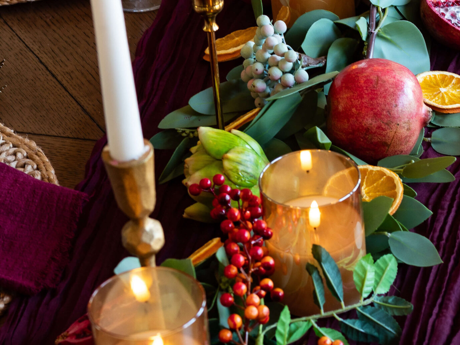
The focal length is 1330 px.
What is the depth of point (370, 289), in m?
0.94
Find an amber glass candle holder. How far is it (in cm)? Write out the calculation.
Position in the image: (312, 220)
Edges: (311, 152), (316, 312)
Size in pixels = √((316 - 311)² + (312 - 152)²) = 160 px
Physical size ≈ 11.3 cm
Distance from the camera = focal length × physical size / size in pixels = 1330 × 11.3 / 160 = 93.9 cm
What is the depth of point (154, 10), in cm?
128.1
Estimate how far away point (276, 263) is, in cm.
93.9
